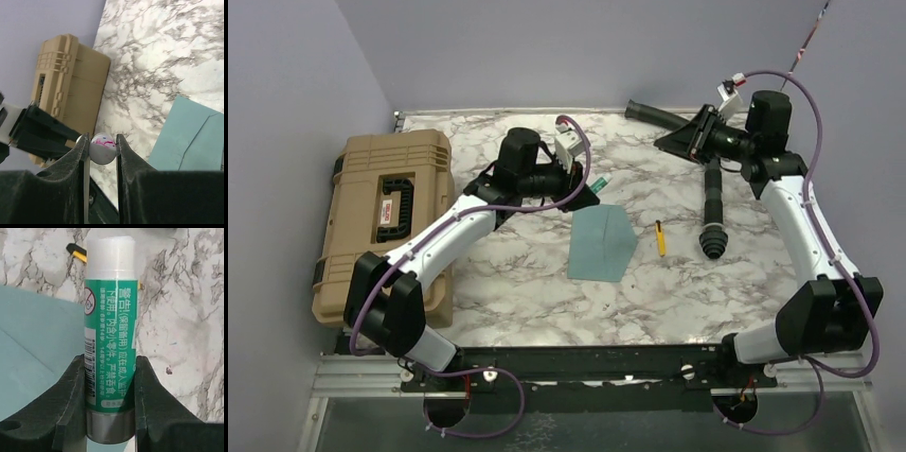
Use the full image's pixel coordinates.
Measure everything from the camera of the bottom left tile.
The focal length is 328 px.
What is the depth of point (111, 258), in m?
0.11
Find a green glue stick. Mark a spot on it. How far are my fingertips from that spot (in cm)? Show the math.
Where the fingertips would meet: at (113, 364), depth ~ 14.9 cm
Green glue stick: at (110, 327), depth ~ 11.1 cm
Forward = object depth - fingertip depth = 11.1 - 14.9 = -3.8 cm
Right of the fingertips ~ 0.1 cm
Down from the fingertips ~ -1.7 cm
Straight-line distance = sqrt(forward**2 + right**2 + down**2) = sqrt((-3.8)**2 + 0.1**2 + (-1.7)**2) = 4.2 cm
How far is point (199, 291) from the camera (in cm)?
45.6
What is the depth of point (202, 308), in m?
0.45
